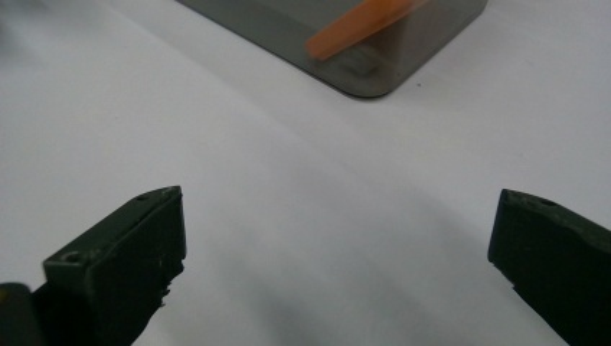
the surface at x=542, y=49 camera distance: 21.1 cm.
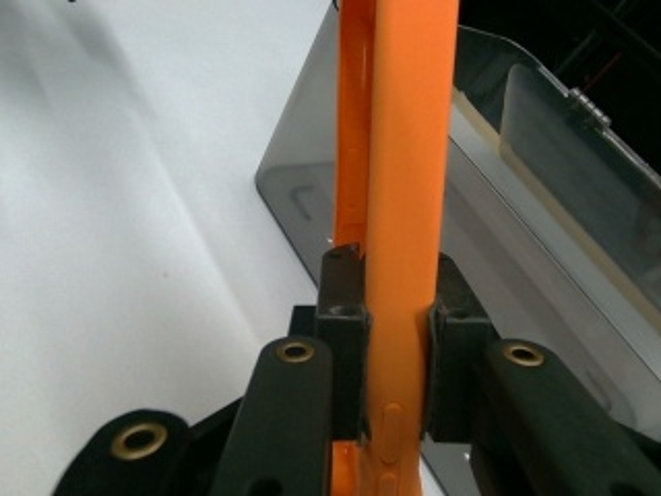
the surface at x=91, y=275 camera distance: 16.7 cm.
